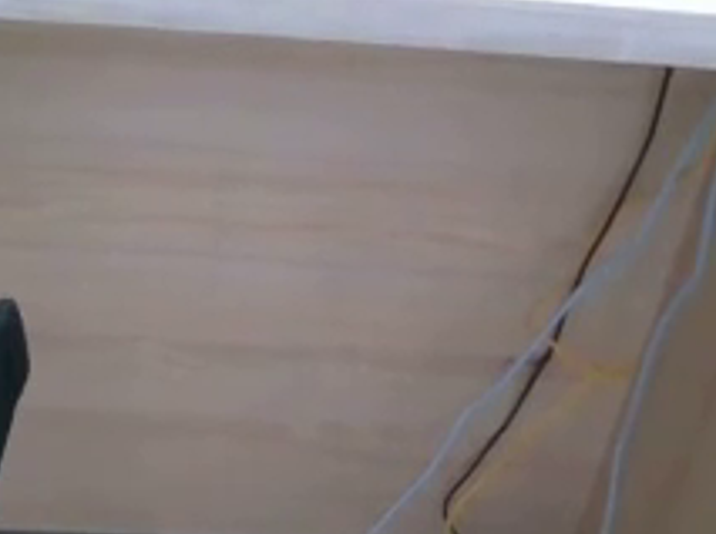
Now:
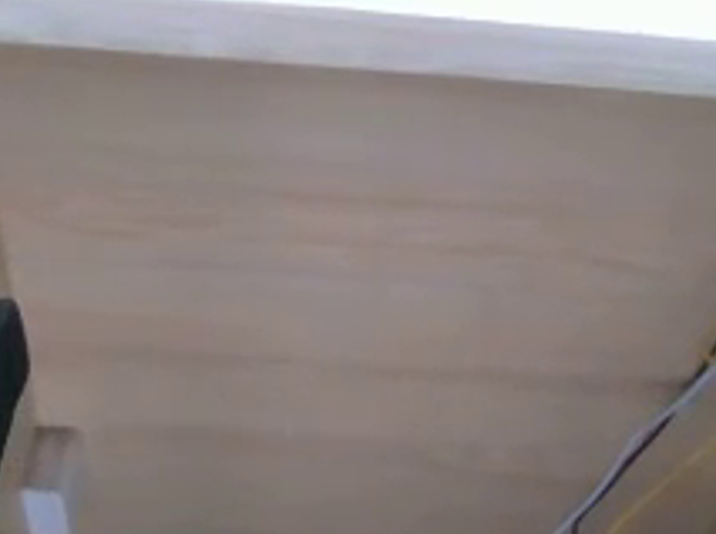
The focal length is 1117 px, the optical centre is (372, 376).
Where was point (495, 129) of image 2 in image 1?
[310, 103]
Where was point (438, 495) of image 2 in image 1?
[305, 474]
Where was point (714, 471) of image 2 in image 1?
[576, 450]
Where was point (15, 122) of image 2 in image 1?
out of view
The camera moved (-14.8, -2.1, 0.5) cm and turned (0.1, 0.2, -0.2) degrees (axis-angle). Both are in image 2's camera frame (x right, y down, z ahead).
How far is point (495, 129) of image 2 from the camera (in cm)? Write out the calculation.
Same point in image 1: (310, 103)
Lens distortion: small
Without the rotation = (310, 103) rotated by (-0.1, -0.2, 0.2) degrees = (307, 105)
Shift in x = 307 − 495 = -188 px
Pixels from centre = 307 − 372 = -65 px
Depth = (focal length × move right − pixels from centre × move ahead) ÷ shift = (1117 × (-14.8) − (-65) × 0.5) ÷ (-188) = (-16531.6 − (-32.5)) ÷ (-188) = -16499.1 ÷ (-188) = 87.8 cm
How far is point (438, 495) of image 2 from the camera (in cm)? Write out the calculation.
Same point in image 1: (305, 474)
Lens distortion: small
Without the rotation = (305, 474) rotated by (-0.1, -0.2, 0.2) degrees = (301, 476)
Shift in x = 301 − 438 = -137 px
Pixels from centre = 301 − 372 = -71 px
Depth = (focal length × move right − pixels from centre × move ahead) ÷ shift = (1117 × (-14.8) − (-71) × 0.5) ÷ (-137) = (-16531.6 − (-35.5)) ÷ (-137) = -16496.1 ÷ (-137) = 120.4 cm
